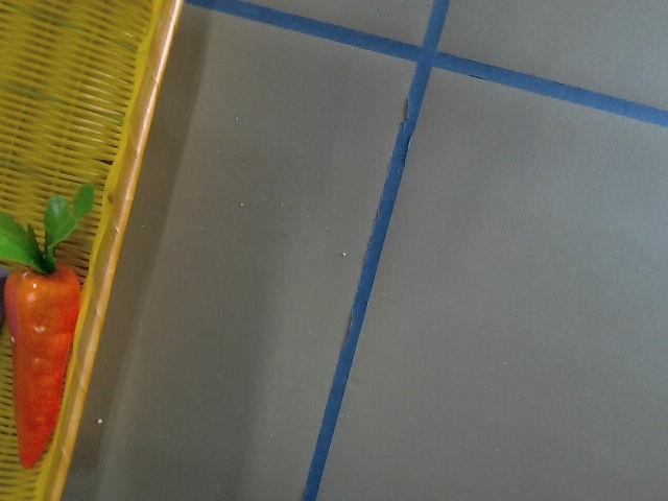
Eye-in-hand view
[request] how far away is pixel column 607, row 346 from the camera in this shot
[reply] Approx. 33.6 centimetres.
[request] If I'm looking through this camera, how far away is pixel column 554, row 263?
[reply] Approx. 33.0 centimetres.
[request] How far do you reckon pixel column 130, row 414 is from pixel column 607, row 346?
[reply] Approx. 33.9 centimetres.
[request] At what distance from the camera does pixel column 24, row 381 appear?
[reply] Approx. 30.3 centimetres.
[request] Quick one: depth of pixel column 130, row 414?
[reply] Approx. 34.1 centimetres.
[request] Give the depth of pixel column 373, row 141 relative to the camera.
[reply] Approx. 32.2 centimetres.
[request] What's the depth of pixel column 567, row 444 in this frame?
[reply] Approx. 34.4 centimetres.
